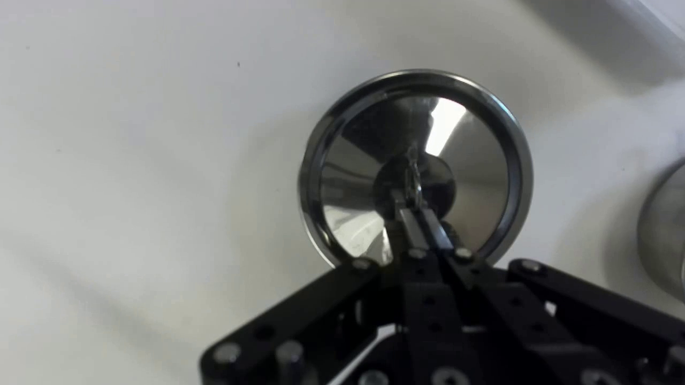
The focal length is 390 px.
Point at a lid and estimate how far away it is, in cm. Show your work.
Position in the image: (424, 110)
Edge pixels: (301, 169), (531, 165)
Size in the image = √((531 - 301)² + (169 - 165)²) = 230 px
Physical size ≈ 10.7 cm
Distance = focal length × physical size / size in the image = 390 × 10.7 / 230 = 18.1 cm
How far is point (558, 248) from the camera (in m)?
0.22
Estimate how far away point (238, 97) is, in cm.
19.4
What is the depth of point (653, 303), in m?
0.23
